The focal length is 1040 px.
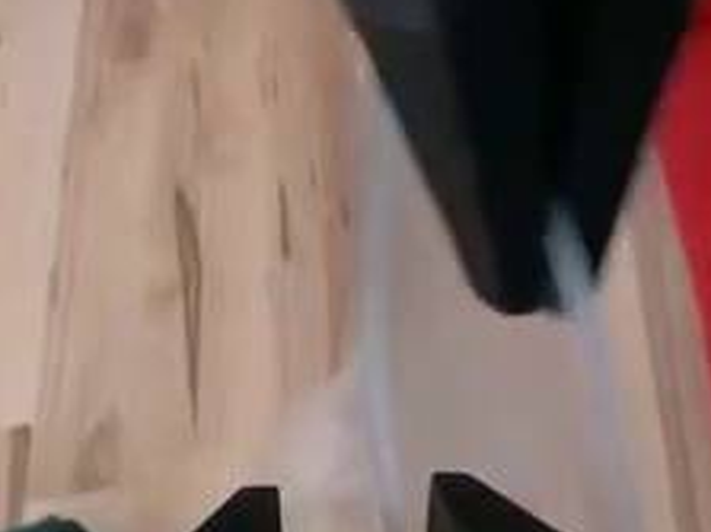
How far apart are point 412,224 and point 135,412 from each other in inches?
4.73

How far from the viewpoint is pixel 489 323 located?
0.339 meters

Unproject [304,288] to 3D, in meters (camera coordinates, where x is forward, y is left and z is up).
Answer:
(0.370, 0.019, -0.008)

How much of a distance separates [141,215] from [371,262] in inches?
4.15

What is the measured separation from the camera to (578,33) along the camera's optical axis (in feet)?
0.358

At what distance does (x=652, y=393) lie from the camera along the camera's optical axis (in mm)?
310

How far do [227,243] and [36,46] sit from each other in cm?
17.2

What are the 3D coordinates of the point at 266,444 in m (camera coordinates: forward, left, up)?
(0.344, 0.031, -0.060)

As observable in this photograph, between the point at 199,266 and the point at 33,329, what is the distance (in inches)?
2.98

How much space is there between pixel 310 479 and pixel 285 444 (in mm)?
17

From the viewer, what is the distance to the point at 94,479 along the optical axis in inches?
14.20

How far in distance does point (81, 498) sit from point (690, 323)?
0.212 metres

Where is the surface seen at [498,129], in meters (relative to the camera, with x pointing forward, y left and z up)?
(0.110, -0.014, 0.014)

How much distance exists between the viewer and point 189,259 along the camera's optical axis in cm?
39.5

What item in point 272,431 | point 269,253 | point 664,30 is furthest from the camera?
point 269,253

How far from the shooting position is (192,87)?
1.440 ft

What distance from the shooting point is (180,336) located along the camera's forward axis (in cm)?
37.9

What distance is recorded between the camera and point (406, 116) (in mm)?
120

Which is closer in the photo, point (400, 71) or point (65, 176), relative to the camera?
point (400, 71)

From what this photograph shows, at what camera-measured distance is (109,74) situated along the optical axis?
0.462 meters

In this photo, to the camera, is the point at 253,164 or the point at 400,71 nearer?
the point at 400,71

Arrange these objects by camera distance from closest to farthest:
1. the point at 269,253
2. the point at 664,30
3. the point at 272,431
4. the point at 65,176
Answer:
1. the point at 664,30
2. the point at 272,431
3. the point at 269,253
4. the point at 65,176
